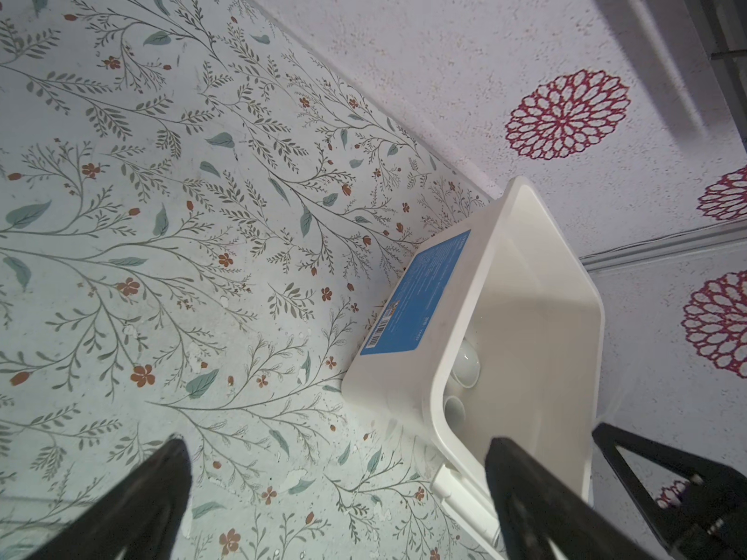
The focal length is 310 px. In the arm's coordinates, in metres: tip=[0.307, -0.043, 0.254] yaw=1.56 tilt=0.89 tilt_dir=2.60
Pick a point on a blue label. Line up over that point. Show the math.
Blue label: at (398, 331)
Going straight down, the gripper lands at: (197, 398)
Offset right in the picture ≈ 0.190 m
Offset up in the picture ≈ 0.062 m
Picture right, in the arm's axes = (cos(yaw), sin(yaw)) = (cos(1.56), sin(1.56)) = (0.011, 1.000)
Picture up, in the arm's axes = (-sin(yaw), cos(yaw)) = (-1.000, 0.011)
Move = offset right * picture right + offset up * picture up = 0.190 * (0.011, 1.000) + 0.062 * (-1.000, 0.011) = (-0.060, 0.191) m
New position = tip + move = (0.307, -0.043) + (-0.060, 0.191) = (0.247, 0.148) m
Length of the move = sqrt((-0.060)^2 + 0.191^2) = 0.200 m
Lined up before moving (within 0.02 m)? 0.200 >= 0.02, so no
